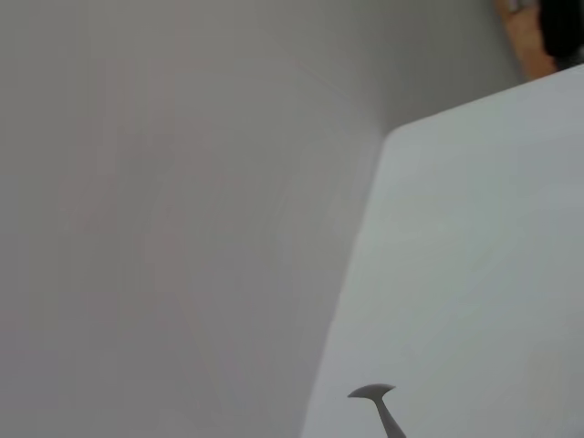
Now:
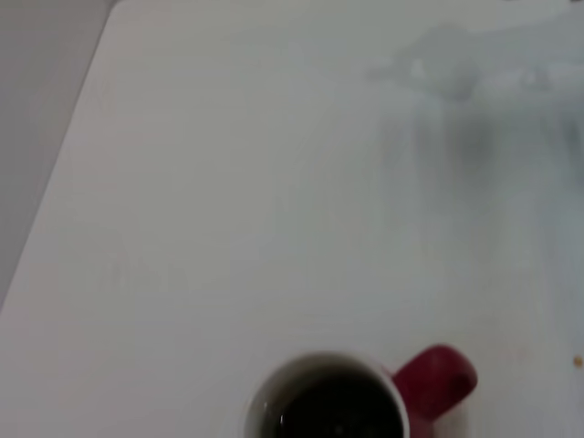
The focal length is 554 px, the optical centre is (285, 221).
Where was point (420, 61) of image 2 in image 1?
out of view
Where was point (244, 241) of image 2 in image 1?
[524, 339]
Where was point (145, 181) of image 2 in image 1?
[429, 285]
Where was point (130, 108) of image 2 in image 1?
[409, 225]
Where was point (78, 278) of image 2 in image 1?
[382, 362]
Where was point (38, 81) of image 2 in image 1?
[341, 208]
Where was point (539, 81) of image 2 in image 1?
out of view
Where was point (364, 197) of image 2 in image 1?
out of view
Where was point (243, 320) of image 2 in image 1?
[530, 407]
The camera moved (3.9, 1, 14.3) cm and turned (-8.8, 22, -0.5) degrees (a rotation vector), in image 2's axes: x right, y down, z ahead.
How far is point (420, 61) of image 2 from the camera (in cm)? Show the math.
In image 1: out of view, so can't triangulate
Depth ≈ 46.1 cm
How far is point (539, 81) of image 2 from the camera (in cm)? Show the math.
In image 1: out of view, so can't triangulate
Depth ≈ 41.0 cm
